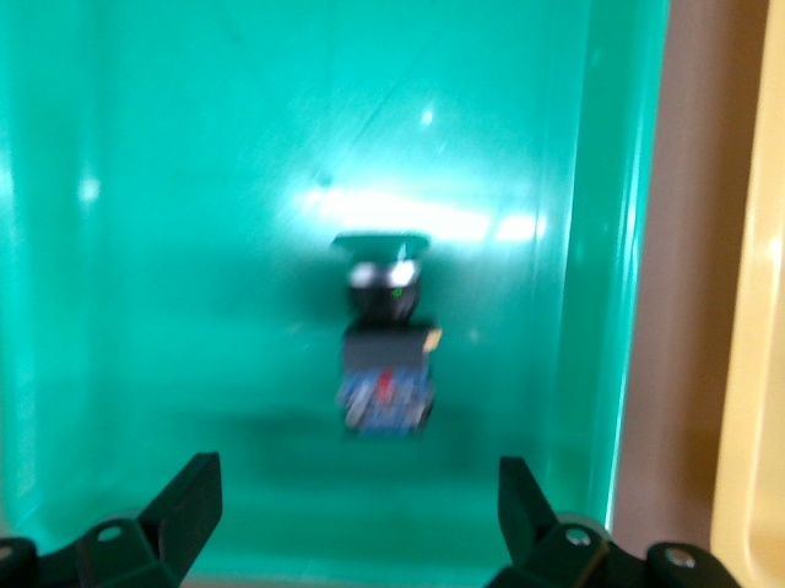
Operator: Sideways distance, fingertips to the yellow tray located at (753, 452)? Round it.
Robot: 6 inches right.
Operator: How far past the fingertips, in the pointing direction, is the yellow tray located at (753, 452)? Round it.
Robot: Around 1 inch.
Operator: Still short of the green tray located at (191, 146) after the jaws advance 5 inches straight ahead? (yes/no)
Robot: No.
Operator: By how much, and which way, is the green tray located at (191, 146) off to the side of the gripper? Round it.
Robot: 3 inches left.
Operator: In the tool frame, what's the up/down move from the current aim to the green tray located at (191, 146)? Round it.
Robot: 5 inches up.
